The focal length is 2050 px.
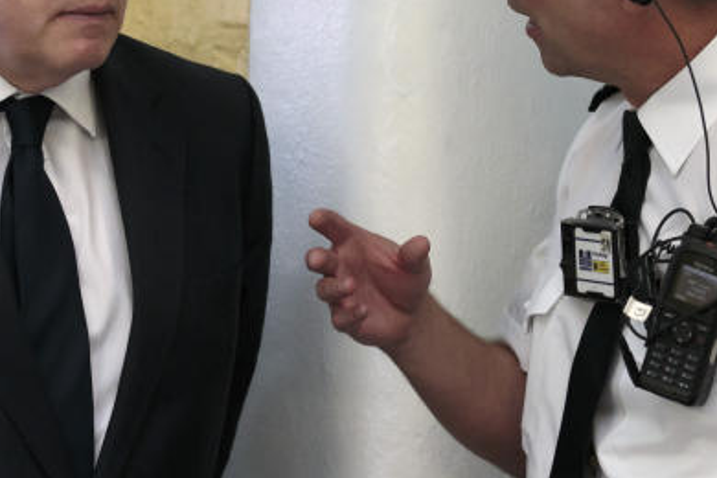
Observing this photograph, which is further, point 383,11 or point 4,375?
point 383,11

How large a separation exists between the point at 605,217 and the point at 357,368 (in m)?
0.70

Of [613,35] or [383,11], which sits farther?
[383,11]

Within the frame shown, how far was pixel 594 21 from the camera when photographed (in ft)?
8.22

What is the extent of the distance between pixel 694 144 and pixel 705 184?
5 centimetres

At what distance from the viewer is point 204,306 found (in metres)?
2.66

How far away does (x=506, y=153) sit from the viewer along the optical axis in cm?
323

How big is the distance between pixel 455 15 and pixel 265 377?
0.64 m

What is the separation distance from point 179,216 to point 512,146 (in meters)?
0.77

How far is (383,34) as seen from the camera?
3082 mm

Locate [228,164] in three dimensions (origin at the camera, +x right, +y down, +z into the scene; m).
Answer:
(-0.18, -0.10, 2.80)

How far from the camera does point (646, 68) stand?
254cm

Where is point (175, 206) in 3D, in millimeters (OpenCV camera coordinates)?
(-235, -42, 2654)

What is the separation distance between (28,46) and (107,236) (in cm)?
26

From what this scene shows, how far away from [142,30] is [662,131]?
114cm

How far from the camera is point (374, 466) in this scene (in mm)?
3150

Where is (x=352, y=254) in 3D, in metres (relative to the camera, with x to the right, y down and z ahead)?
(-0.01, 0.02, 2.82)

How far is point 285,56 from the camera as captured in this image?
3.16 meters

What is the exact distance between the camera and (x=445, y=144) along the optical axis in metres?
3.13

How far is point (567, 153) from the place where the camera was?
309 centimetres

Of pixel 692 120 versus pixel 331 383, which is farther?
pixel 331 383
